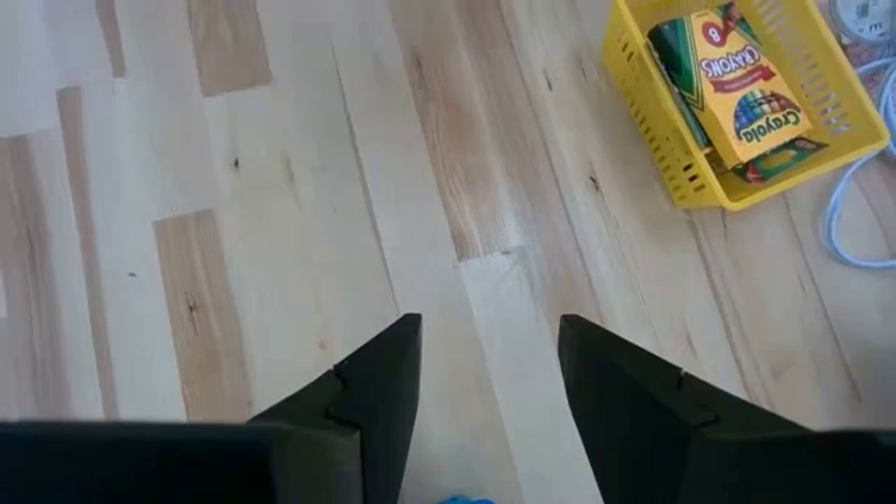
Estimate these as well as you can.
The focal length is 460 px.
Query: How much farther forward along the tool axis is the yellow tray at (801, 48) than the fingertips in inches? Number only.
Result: 8.4
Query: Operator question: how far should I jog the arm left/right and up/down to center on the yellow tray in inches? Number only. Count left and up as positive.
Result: -8.2, +3.1
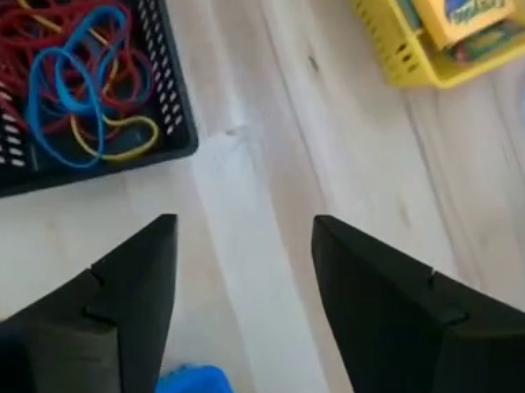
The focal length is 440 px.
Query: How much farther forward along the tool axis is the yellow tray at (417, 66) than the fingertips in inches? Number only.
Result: 6.6
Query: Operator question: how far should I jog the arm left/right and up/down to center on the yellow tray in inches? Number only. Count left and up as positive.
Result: -4.6, +0.6
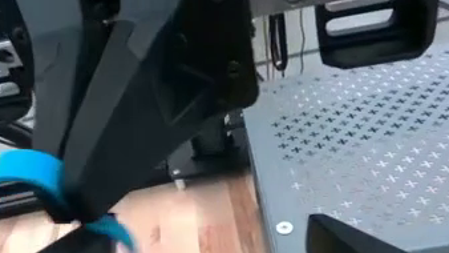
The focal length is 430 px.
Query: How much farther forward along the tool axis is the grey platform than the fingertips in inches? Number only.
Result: 6.4
